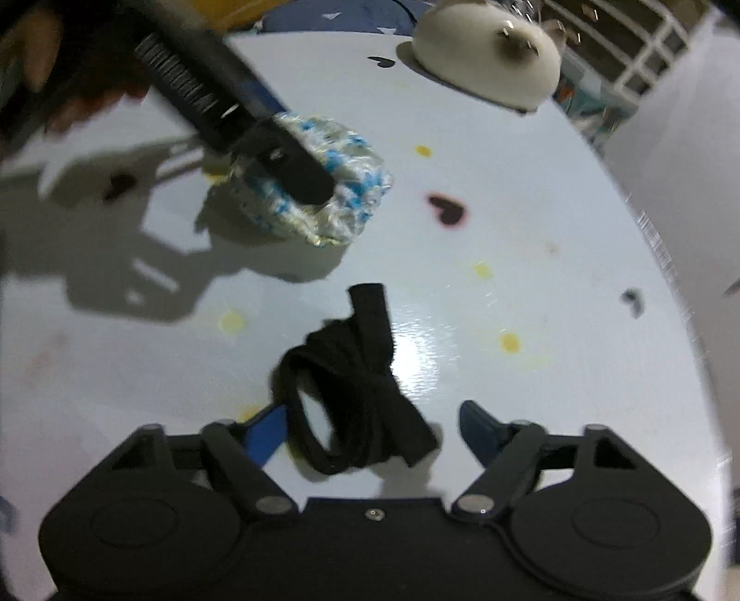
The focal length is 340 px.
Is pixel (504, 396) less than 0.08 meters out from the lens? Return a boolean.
False
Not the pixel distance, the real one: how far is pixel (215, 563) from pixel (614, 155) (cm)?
118.0 centimeters
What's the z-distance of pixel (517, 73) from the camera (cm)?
27.4 centimeters
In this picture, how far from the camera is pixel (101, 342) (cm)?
15.5 centimeters
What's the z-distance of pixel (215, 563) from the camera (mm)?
38 millimeters
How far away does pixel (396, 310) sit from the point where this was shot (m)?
0.204 meters
